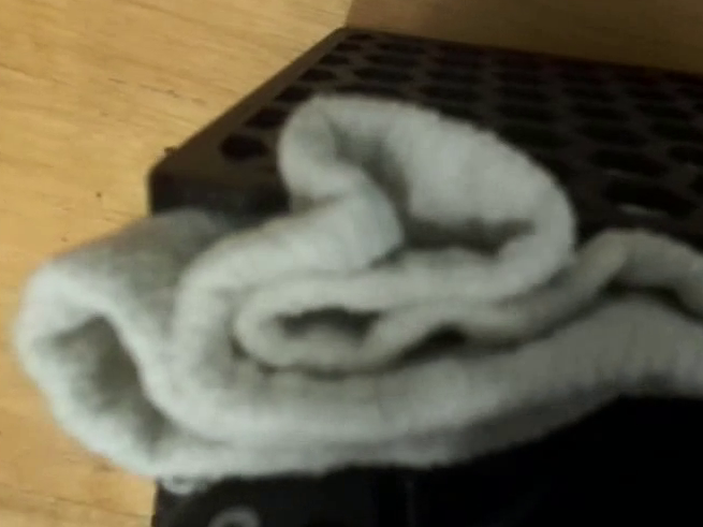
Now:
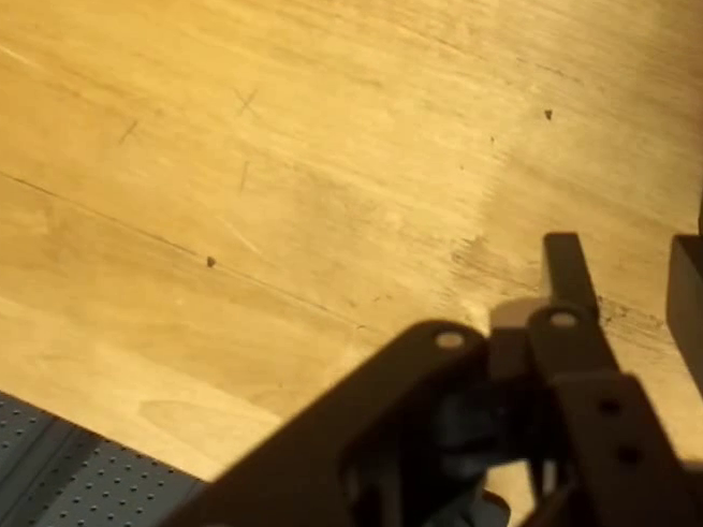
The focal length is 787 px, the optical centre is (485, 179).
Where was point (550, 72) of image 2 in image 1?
[160, 94]
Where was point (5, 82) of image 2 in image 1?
out of view
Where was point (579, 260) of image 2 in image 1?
on the gripper
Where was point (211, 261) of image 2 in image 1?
out of view
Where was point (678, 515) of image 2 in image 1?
on the gripper
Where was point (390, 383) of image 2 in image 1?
on the gripper
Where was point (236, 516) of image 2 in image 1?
on the gripper
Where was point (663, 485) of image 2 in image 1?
on the gripper
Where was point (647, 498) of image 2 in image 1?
on the gripper
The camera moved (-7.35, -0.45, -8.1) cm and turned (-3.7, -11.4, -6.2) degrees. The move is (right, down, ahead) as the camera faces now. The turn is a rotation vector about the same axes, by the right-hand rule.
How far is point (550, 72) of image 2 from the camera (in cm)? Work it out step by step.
In image 1: (160, 94)
Lens distortion: small
Corrected for the turn = (160, 94) rotated by (3.7, 11.4, 6.2) degrees = (342, 24)
Shift in x = 342 - 550 = -208 px
Pixels from centre = 342 - 485 = -143 px
Depth = (focal length * move right - pixels from centre * move ahead) / shift = (787 * (-7.35) - (-143) * (-8.1)) / (-208) = (-5784.45 - 1158.3) / (-208) = -6942.75 / (-208) = 33.4 cm
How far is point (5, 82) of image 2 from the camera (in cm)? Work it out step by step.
In image 1: out of view, so can't triangulate
Estimated depth ≈ 39.6 cm
